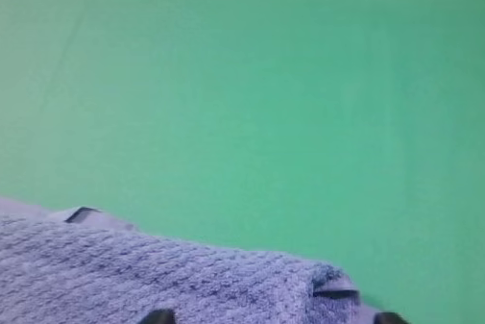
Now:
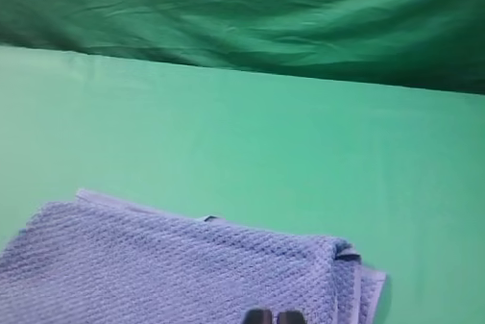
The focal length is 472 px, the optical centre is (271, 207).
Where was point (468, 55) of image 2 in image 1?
out of view
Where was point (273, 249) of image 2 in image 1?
[194, 284]
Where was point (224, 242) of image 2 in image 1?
[102, 268]
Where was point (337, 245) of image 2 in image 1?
[316, 280]
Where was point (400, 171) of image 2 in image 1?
[424, 110]
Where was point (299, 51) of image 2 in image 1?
out of view
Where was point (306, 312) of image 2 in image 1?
out of view
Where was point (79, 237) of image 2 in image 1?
out of view
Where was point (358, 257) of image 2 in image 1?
[354, 293]
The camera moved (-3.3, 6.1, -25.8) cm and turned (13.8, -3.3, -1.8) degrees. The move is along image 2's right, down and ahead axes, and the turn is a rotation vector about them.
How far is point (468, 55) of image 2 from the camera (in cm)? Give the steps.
Same point in image 1: out of view, so can't triangulate
Depth ≈ 62.8 cm
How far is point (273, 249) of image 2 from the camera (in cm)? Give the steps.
Same point in image 1: (194, 284)
Lens distortion: small
Without the rotation = (194, 284) rotated by (-13.8, 3.3, 1.8) degrees = (213, 405)
Disparity in y = 405 − 249 = 156 px
Pixels from centre = 405 − 207 = 198 px
Depth = (focal length × move down − pixels from centre × move ahead) / disparity = (472 × 6.1 − 198 × (-25.8)) / 156 = (2879.2 − (-5108.4)) / 156 = 7987.6 / 156 = 51.2 cm
